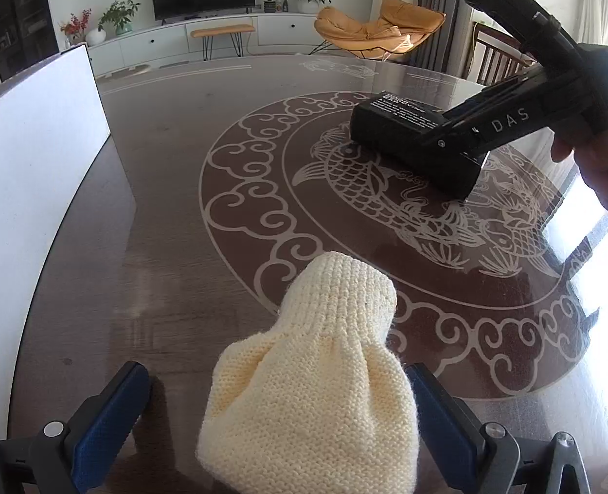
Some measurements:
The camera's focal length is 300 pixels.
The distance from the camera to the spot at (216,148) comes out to 214 mm.
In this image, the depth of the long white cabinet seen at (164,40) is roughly 1929 mm.
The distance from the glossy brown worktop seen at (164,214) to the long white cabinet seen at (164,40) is 2733 mm.
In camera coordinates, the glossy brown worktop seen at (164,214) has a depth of 164 mm.
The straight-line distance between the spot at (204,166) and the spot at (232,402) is 169 mm.
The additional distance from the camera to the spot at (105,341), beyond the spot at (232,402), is 39 mm.
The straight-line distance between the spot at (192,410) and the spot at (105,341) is 54 mm.
